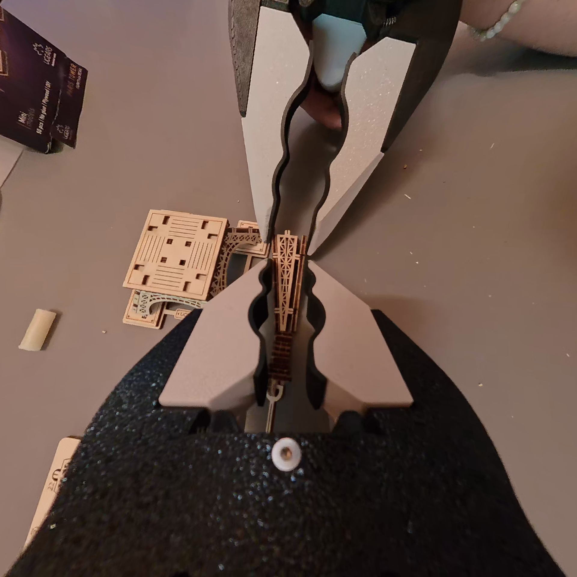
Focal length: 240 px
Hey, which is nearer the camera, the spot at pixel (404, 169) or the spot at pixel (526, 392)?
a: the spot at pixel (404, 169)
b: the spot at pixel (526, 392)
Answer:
b
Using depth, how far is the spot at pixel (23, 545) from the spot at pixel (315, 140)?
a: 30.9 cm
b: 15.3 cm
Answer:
a
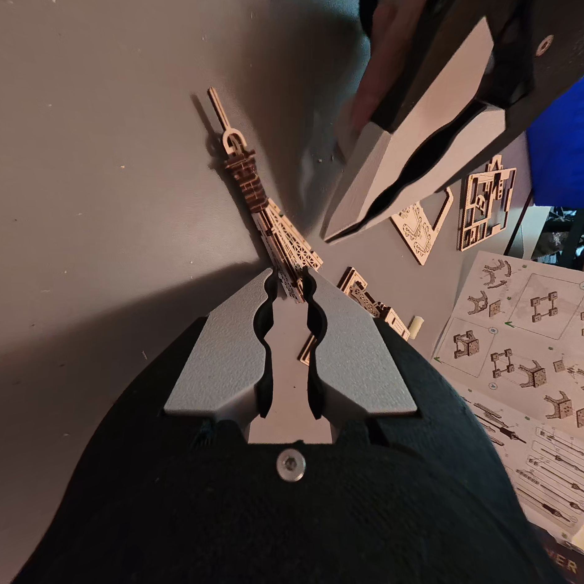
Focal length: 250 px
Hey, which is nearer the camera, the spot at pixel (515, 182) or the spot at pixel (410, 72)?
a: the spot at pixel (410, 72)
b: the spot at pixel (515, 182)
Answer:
a
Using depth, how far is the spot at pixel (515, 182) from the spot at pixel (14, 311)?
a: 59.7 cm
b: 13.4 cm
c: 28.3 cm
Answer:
a
